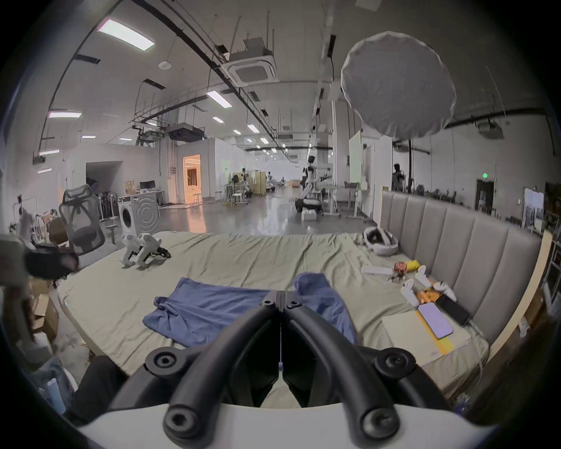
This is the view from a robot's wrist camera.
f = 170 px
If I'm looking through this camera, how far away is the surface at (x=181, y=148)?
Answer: Maybe 6.64 meters.
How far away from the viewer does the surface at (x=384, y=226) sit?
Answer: Somewhere near 1.04 meters.
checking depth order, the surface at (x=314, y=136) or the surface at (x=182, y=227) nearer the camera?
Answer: That's the surface at (x=182, y=227).
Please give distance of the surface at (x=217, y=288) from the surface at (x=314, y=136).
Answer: Just about 7.92 meters.
